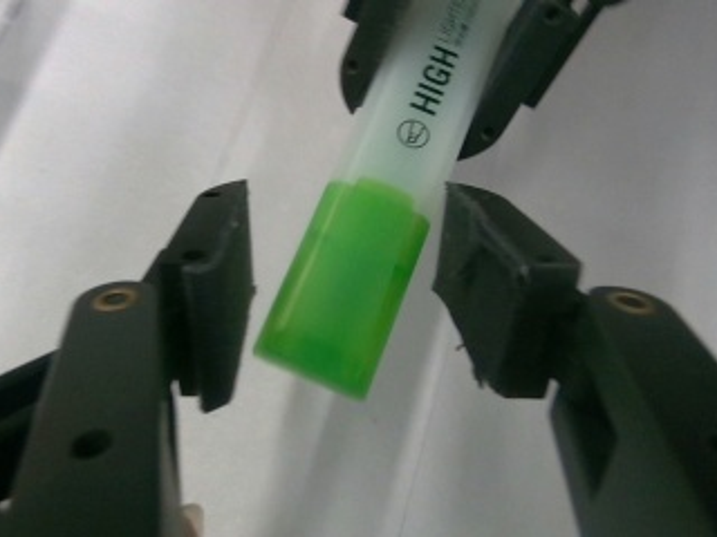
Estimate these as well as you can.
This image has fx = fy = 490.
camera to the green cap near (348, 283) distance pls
approximately 9.8 centimetres
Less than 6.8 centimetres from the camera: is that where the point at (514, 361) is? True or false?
false
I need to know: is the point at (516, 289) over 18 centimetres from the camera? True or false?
false
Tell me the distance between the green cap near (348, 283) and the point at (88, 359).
approximately 5.0 centimetres
